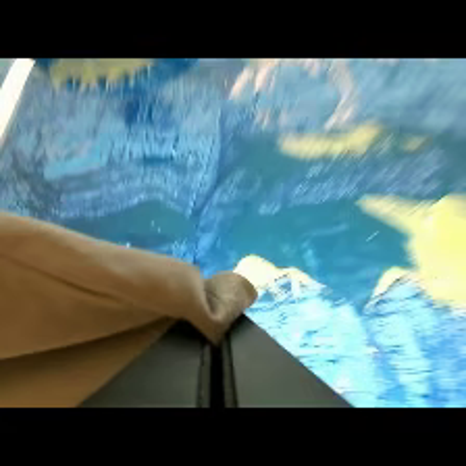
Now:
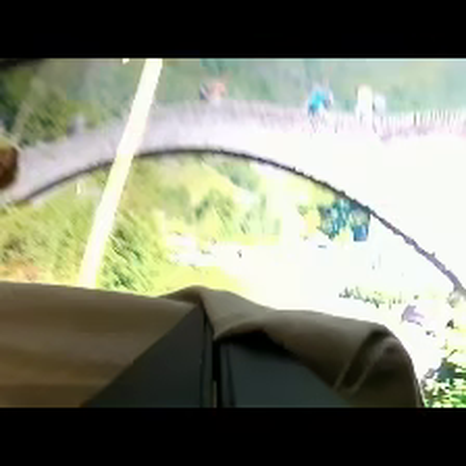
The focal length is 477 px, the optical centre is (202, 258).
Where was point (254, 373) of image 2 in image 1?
on the gripper
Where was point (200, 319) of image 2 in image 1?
on the gripper
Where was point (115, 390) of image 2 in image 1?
on the gripper
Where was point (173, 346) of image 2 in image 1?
on the gripper
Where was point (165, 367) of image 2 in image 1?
on the gripper
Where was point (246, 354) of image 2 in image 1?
on the gripper
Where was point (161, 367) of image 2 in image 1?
on the gripper
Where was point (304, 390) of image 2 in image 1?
on the gripper
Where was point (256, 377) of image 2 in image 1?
on the gripper
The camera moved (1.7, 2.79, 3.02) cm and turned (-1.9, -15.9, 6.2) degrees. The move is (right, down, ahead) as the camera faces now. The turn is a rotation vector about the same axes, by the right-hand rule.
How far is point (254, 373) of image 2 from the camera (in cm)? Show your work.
Same point in image 1: it moves with the camera, so can't triangulate
Estimated depth: about 11.1 cm
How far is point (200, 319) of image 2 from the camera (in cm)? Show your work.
Same point in image 1: it moves with the camera, so can't triangulate
Estimated depth: about 14.7 cm
